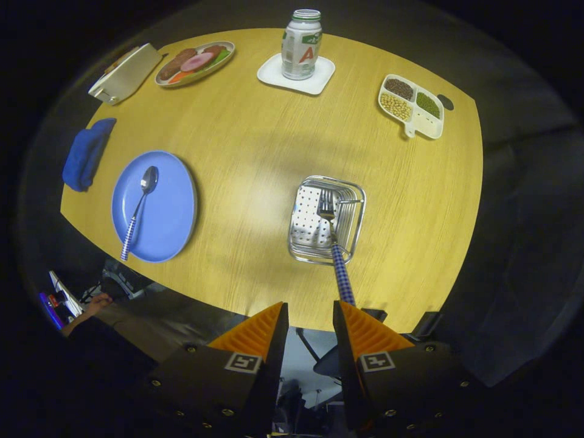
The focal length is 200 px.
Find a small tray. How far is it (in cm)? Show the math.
Position in the image: (310, 244)
Opposite edges: (292, 213), (360, 229)
Apparent size = sqrt((360 - 292)^2 + (229 - 213)^2) = 70 px
Physical size ≈ 11.0 cm
Distance = focal length * physical size / apparent size = 200 * 11.0 / 70 = 31.4 cm
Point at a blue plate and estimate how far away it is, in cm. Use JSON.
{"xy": [166, 212], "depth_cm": 27.5}
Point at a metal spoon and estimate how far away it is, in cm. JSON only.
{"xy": [151, 175], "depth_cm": 25.0}
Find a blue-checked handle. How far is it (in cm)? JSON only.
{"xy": [342, 278], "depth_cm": 17.9}
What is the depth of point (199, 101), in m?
0.26
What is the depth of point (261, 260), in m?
0.31
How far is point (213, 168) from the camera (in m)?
0.28
